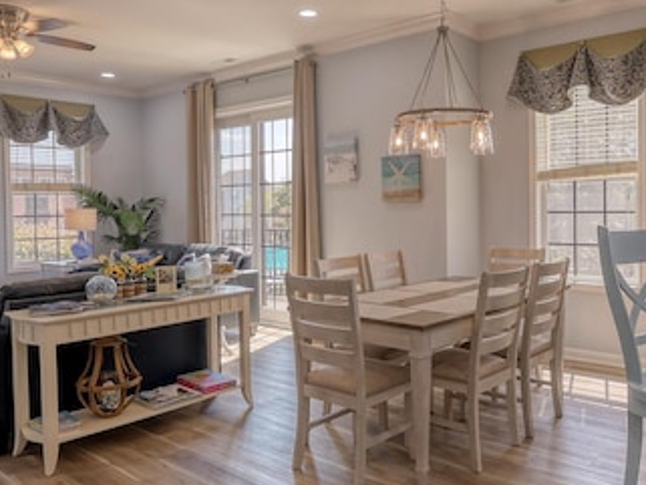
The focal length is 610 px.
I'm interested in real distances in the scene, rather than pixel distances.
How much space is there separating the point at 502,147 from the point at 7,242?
5568mm

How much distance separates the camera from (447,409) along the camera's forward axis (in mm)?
3633

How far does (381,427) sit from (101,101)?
6192 millimetres

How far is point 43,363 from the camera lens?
3.22 m

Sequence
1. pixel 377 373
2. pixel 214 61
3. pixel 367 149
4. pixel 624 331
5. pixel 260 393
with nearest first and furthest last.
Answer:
pixel 624 331, pixel 377 373, pixel 260 393, pixel 367 149, pixel 214 61

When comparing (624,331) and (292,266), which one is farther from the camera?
(292,266)

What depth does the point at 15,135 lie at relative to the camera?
7.26m

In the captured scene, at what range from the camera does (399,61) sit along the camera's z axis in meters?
5.33

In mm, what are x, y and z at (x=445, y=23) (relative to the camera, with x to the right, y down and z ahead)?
(1025, -1819, 4936)

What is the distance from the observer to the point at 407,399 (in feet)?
11.5

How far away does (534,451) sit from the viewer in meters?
3.16

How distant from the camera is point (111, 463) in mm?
3368

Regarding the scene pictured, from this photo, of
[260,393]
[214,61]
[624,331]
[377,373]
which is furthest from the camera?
[214,61]

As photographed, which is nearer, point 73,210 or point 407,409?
point 407,409

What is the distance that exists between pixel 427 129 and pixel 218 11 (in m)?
2.38

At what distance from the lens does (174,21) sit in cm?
524

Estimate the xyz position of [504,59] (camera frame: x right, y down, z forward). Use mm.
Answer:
(1579, -1591, 5132)

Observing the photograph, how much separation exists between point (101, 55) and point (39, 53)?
0.58 meters

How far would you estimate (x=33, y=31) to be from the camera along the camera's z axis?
4.74 m

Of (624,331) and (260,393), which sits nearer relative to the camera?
(624,331)

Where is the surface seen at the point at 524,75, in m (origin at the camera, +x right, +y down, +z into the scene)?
(1.68, -1.39, 4.90)

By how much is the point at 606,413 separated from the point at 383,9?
11.0 feet

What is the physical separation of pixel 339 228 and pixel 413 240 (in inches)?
36.8
